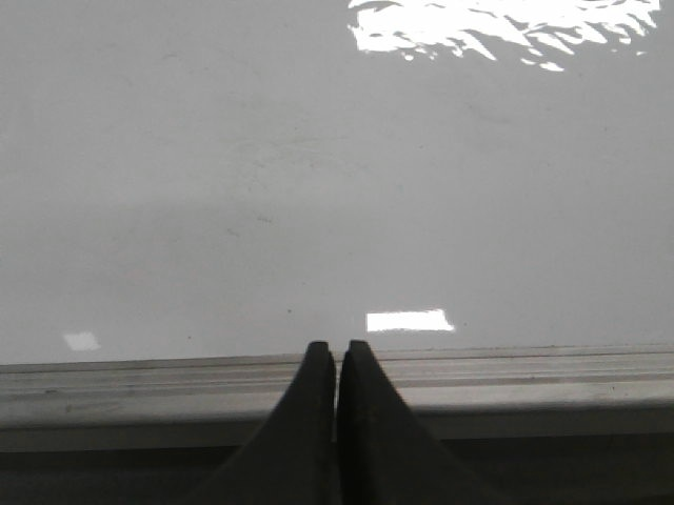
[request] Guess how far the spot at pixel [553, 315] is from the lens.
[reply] 20 centimetres.
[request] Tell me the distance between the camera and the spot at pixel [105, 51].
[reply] 20 centimetres.
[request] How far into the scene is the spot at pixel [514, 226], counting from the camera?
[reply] 20 centimetres.
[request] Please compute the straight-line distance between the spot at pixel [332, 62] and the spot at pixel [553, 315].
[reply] 13 centimetres.
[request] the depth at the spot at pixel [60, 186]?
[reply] 20 centimetres.
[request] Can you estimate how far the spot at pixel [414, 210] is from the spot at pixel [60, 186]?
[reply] 14 centimetres.
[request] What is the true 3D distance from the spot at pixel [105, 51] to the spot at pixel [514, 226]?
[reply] 17 centimetres.
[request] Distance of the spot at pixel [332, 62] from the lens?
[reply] 21 centimetres.
